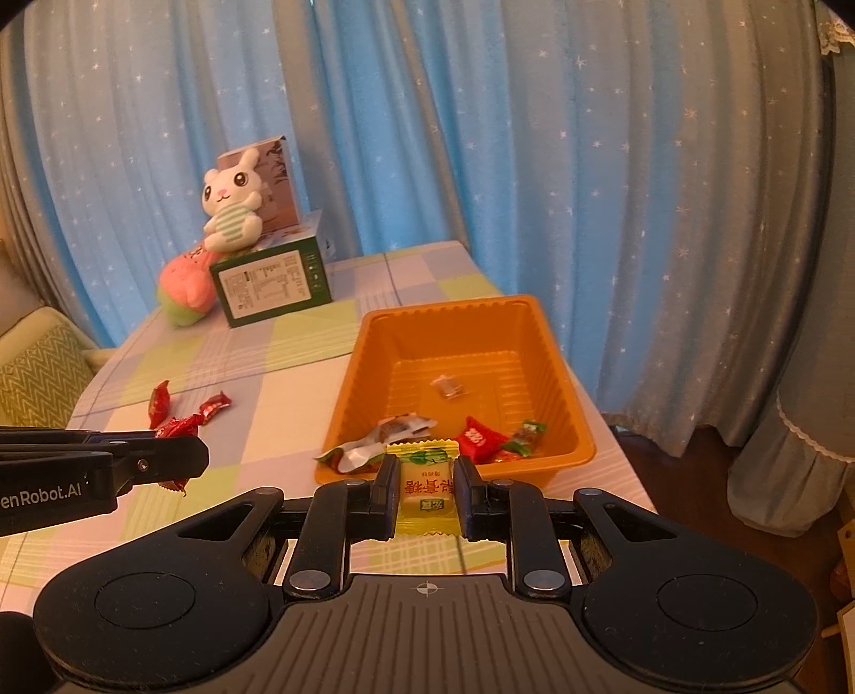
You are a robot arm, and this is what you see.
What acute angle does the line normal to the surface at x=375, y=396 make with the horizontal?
17 degrees.

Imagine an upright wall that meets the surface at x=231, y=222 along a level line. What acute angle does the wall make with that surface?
27 degrees.

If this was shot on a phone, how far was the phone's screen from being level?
57 degrees.

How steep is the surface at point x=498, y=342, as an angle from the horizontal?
72 degrees.

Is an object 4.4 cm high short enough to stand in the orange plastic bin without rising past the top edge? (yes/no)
Yes.

